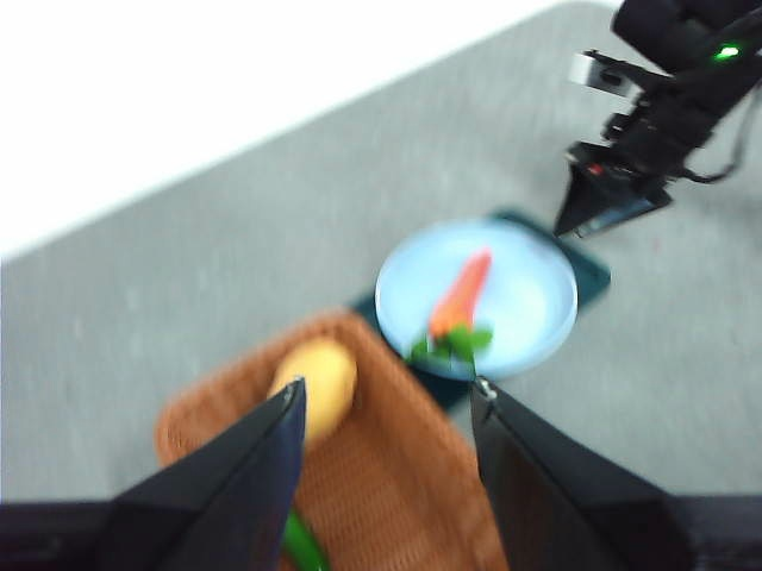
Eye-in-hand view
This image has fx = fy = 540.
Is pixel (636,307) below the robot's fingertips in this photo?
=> no
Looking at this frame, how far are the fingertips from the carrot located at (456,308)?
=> 0.411 meters
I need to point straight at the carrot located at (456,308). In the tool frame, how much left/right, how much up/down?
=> right by 0.067 meters, then down by 0.138 meters
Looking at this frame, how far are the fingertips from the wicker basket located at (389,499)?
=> 0.337 meters
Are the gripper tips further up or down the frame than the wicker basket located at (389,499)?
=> up
